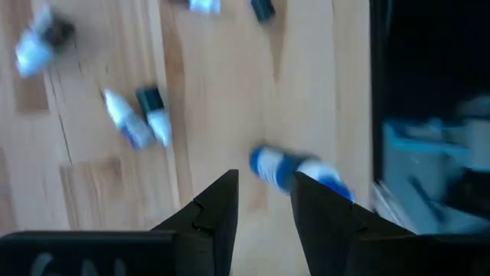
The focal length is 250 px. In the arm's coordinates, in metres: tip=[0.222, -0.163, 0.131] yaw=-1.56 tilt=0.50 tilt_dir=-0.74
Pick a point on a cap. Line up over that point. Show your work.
Cap: pixel (148, 96)
Where the gripper would land: (209, 162)
Offset right in the image ≈ -0.052 m
Offset up in the image ≈ 0.054 m
Image right, in the arm's axes = (cos(yaw), sin(yaw)) = (cos(-1.56), sin(-1.56)) = (0.011, -1.000)
Image up, in the arm's axes = (-sin(yaw), cos(yaw)) = (1.000, 0.011)
Move = offset right · image right + offset up · image up = -0.052 · (0.011, -1.000) + 0.054 · (1.000, 0.011) = (0.053, 0.053) m
New position = tip + move = (0.222, -0.163) + (0.053, 0.053) = (0.275, -0.110) m
Distance to move = √(0.053² + 0.053²) = 0.075 m
Lined up before moving (within 0.02 m)? 0.075 ≥ 0.02, so no
